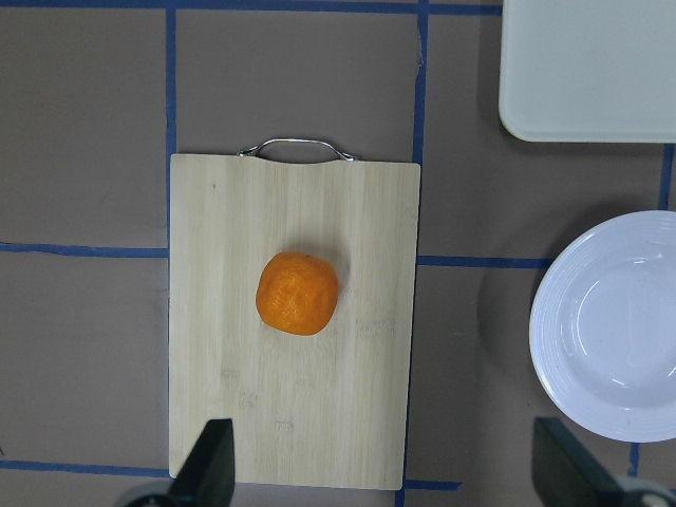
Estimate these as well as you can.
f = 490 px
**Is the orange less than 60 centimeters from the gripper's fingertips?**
yes

